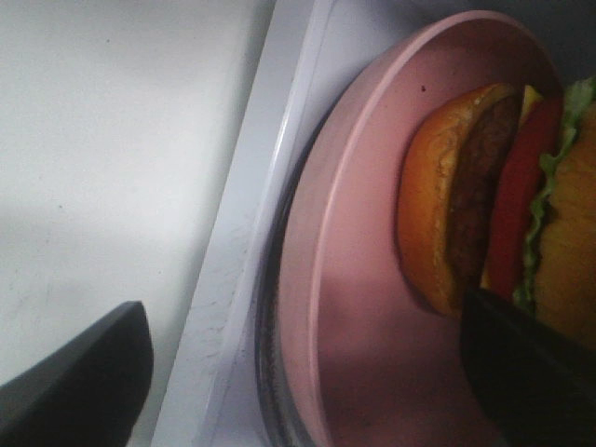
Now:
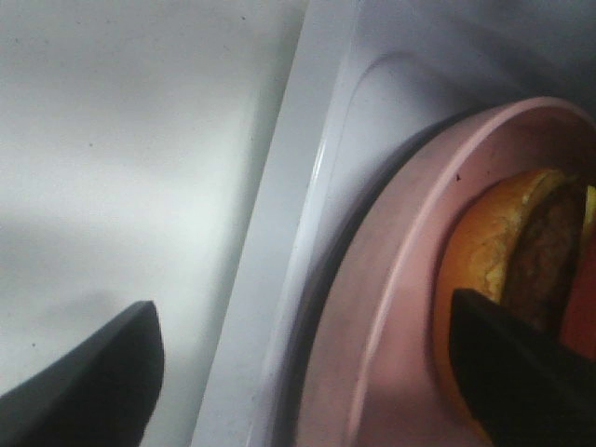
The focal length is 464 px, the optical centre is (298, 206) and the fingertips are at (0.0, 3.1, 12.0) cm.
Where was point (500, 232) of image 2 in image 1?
[453, 125]
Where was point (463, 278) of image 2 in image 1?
[422, 164]
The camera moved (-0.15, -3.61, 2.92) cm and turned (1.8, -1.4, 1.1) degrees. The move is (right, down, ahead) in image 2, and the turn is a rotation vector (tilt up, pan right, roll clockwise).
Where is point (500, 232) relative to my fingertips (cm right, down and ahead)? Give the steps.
Match in image 1: (453, 125)
Lens distortion: small
With the camera's turn undone = (453, 125) rotated by (-1.8, 1.4, -1.1) degrees = (463, 136)
Shift in y = 136 − 232 = -96 px
Pixels from centre = 136 − 206 = -70 px
Depth = (focal length × move down − pixels from centre × move ahead) / shift = (464 × (-3.61) − (-70) × 2.92) / (-96) = (-1675.04 − (-204.4)) / (-96) = -1470.64 / (-96) = 15.3 cm
Right of the camera = (x − centre x) × depth / focal length = (500 − 298) × 15.3 / 464 = 6.7 cm
Down from the camera = (y − centre y) × depth / focal length = (232 − 206) × 15.3 / 464 = 0.9 cm
Offset = (right, down, depth) − fingertips = (6.7, 0.9, 15.3) − (0.0, 3.1, 12.0) = (6.7, -2.2, 3.3) cm
Is that point where the fingertips would close? no
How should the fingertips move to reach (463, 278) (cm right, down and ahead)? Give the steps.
Match in image 1: (422, 164)
Lens distortion: small
With the camera's turn undone = (422, 164) rotated by (-1.8, 1.4, -1.1) degrees = (433, 176)
Shift in y = 176 − 278 = -102 px
Pixels from centre = 176 − 206 = -30 px
Depth = (focal length × move down − pixels from centre × move ahead) / shift = (464 × (-3.61) − (-30) × 2.92) / (-102) = (-1675.04 − (-87.6)) / (-102) = -1587.44 / (-102) = 15.6 cm
Right of the camera = (x − centre x) × depth / focal length = (463 − 298) × 15.6 / 464 = 5.5 cm
Down from the camera = (y − centre y) × depth / focal length = (278 − 206) × 15.6 / 464 = 2.4 cm
Offset = (right, down, depth) − fingertips = (5.5, 2.4, 15.6) − (0.0, 3.1, 12.0) = (5.5, -0.7, 3.6) cm
Is that point where the fingertips would close? no
